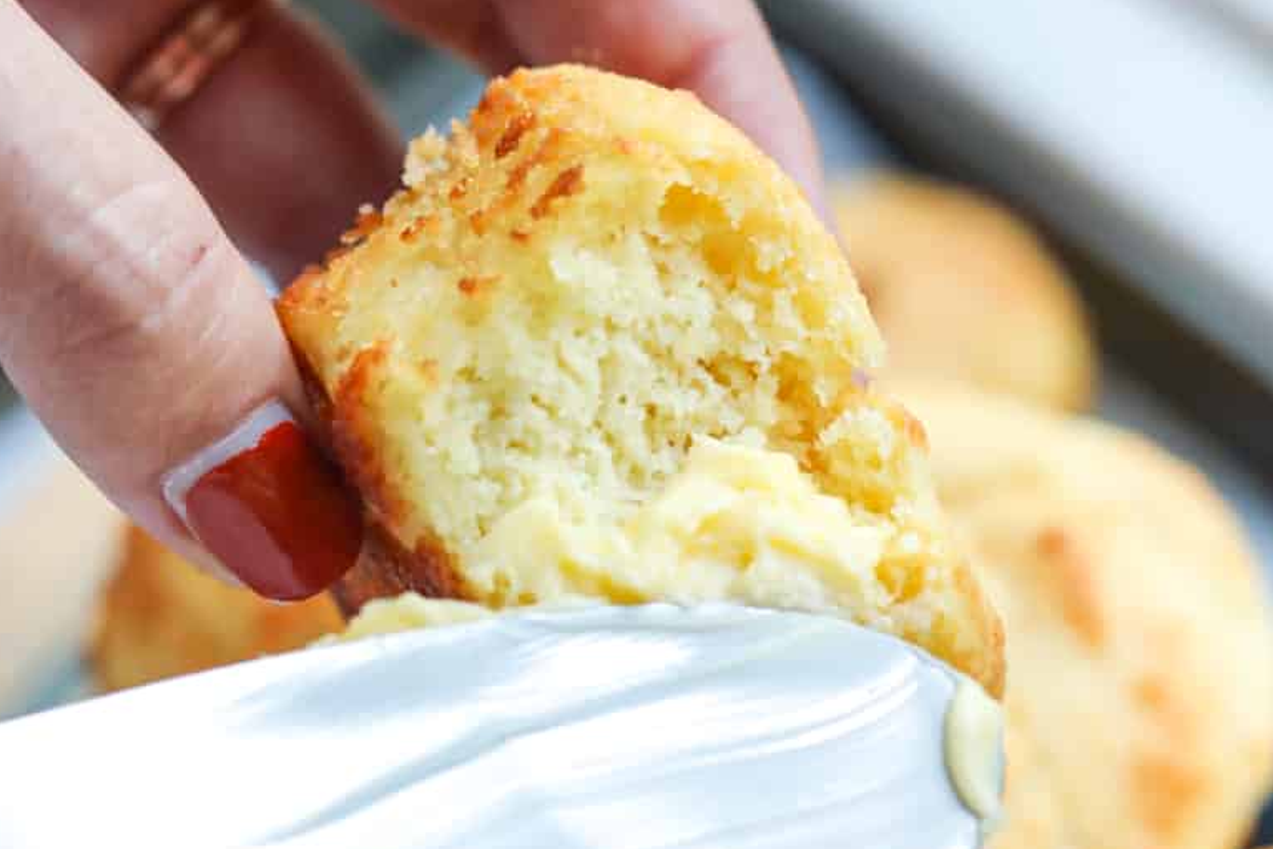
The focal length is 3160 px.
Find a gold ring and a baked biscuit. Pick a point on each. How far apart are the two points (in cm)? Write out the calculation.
Gold ring: at (201, 42), depth ≈ 29.3 cm
Baked biscuit: at (625, 376), depth ≈ 19.9 cm
Offset across the image ≈ 5.5 cm
Depth offset = 29.3 − 19.9 = 9.4 cm
Straight-line distance = √(offset across the image² + depth offset²) = √(5.5² + 9.4²) = 10.9 cm
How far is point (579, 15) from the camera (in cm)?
27.0
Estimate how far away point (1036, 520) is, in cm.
27.5
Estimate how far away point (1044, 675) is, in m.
0.269
